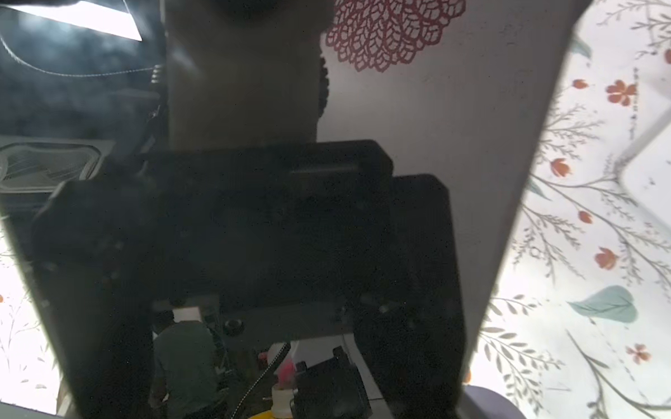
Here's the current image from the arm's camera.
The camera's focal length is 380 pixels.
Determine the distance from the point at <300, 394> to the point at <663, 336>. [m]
Around 0.249 m.
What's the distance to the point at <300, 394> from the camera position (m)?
About 0.088 m.
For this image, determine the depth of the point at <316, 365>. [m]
It's roughly 0.063 m from the lens.
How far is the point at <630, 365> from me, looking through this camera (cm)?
24.7 cm from the camera.
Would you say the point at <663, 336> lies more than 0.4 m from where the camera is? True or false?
False.
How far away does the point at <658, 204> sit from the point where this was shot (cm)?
Roughly 25.0 cm.
